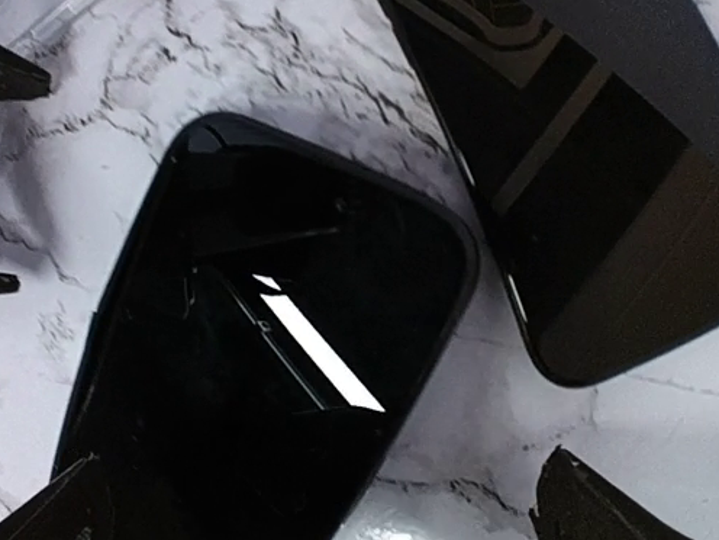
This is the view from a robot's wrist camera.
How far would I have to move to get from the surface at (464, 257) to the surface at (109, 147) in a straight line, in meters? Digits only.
0.102
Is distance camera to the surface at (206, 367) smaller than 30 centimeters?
yes
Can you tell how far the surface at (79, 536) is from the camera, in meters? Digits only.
0.078
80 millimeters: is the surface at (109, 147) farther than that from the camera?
yes
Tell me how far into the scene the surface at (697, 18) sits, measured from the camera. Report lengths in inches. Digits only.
3.5
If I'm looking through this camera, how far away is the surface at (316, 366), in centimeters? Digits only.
10.8
